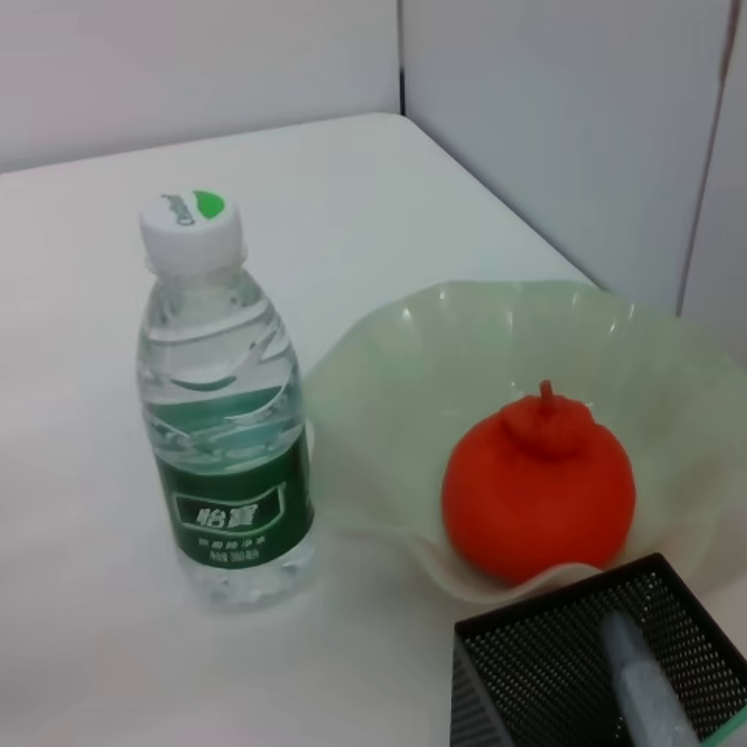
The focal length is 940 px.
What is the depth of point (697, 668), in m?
0.288
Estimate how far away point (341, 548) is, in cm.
43.6
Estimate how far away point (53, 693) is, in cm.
37.2
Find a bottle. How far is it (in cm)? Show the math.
Location: (223, 420)
Edge pixels: (143, 410), (301, 387)
Size in the image = sqrt((301 - 143)**2 + (410 - 387)**2) = 160 px
Physical size ~ 5.8 cm
Distance from the camera = focal length * physical size / size in the image = 940 * 5.8 / 160 = 34.1 cm
